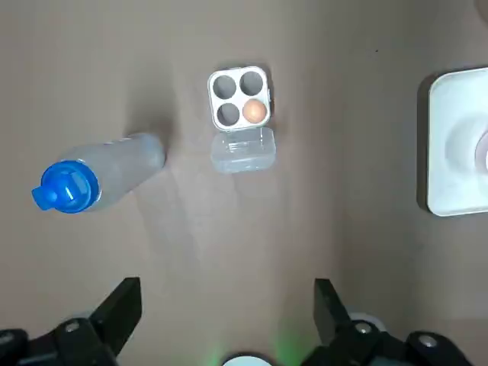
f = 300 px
Which of the bottle near (92, 175) or the brown egg near (255, 110) leaves more empty space between itself and the top of the image?

the bottle

If you trim the photo inward from its left edge, which gets cut off first, the bottle near (92, 175) or the brown egg near (255, 110)?

the bottle

If the image is split into two equal columns numbered 0 and 1 from the left, which holds the bottle near (92, 175), column 1 or column 0?

column 0

Is it a mistake to try to cover the brown egg near (255, 110) with a cloth cut exactly to the outline of the egg carton near (232, 87)?

no

If a label said the brown egg near (255, 110) is shorter than the egg carton near (232, 87), would the label be inaccurate?

no

